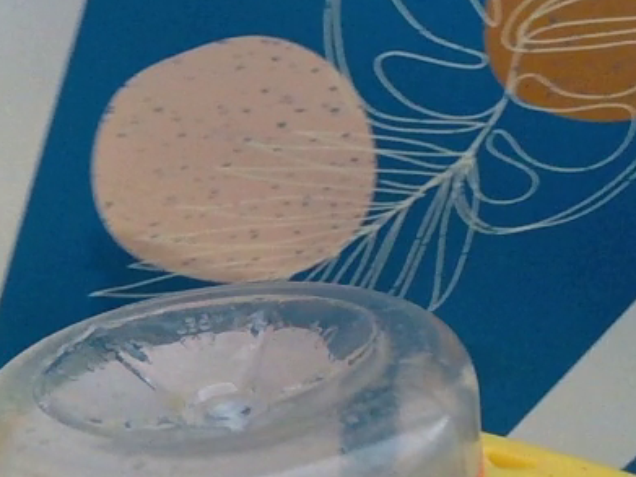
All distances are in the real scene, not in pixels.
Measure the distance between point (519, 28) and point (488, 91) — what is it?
0.038 metres

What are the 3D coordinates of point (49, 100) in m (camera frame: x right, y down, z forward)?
(-0.150, -0.077, 0.340)

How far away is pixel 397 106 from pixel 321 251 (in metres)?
0.108

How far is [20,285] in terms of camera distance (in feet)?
1.336

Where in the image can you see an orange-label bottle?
(220, 448)

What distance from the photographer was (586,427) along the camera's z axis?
0.562 m

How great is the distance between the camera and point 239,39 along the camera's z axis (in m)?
0.338

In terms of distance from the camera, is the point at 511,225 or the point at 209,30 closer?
the point at 209,30

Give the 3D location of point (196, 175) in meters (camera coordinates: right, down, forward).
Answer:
(-0.074, -0.038, 0.380)

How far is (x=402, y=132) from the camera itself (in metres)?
0.384

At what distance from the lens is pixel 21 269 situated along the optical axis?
1.312 ft

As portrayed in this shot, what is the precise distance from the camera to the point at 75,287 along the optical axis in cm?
41.4

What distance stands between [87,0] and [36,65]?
0.153ft

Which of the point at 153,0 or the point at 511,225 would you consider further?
the point at 511,225

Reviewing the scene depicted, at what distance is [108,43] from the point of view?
1.076 ft

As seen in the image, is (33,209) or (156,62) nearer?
(156,62)

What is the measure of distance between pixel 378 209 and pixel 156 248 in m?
0.143

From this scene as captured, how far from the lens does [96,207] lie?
0.383 m
